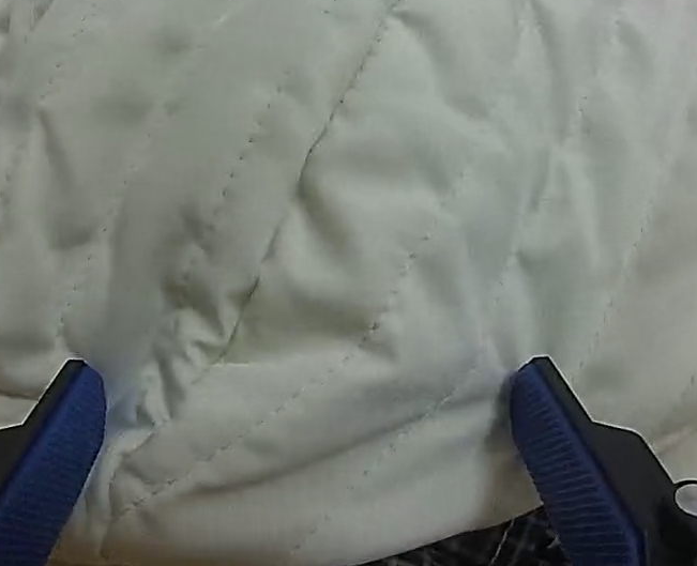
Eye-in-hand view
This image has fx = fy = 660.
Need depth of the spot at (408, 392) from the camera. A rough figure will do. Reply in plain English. 11 cm, roughly.
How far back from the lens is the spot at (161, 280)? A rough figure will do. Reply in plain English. About 12 cm from the camera.
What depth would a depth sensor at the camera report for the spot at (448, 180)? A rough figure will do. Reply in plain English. Looks like 11 cm.
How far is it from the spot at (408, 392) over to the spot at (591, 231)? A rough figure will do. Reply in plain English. The distance is about 5 cm.
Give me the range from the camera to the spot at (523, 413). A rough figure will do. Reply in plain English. Roughly 11 cm.
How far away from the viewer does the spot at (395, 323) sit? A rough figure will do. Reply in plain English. 11 cm or so.
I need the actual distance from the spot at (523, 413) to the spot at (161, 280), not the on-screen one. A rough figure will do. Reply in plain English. Just about 7 cm.
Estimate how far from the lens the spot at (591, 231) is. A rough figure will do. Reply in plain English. Roughly 13 cm.
